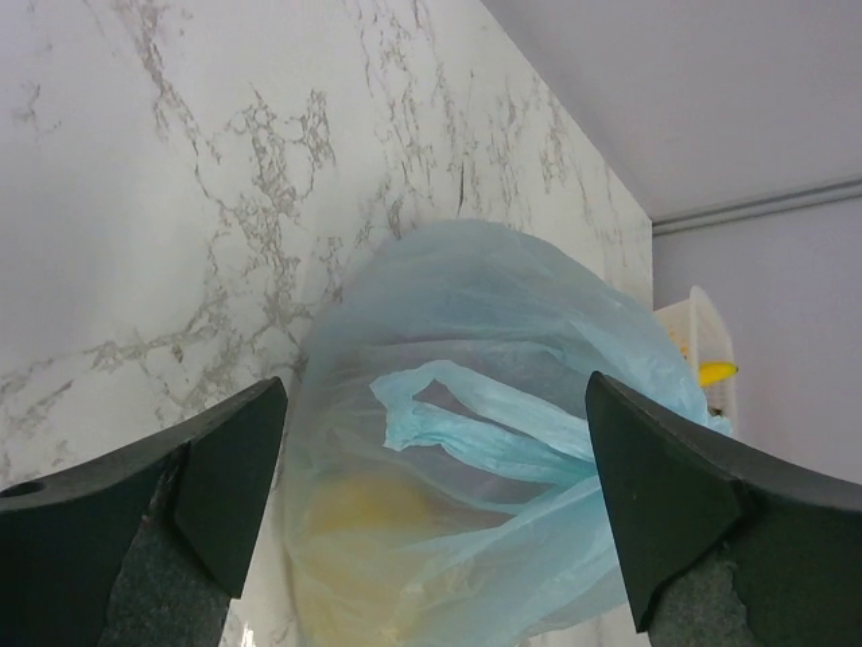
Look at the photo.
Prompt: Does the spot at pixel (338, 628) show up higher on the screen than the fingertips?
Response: No

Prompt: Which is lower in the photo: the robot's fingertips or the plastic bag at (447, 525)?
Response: The plastic bag at (447, 525)

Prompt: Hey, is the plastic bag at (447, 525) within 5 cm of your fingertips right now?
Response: No

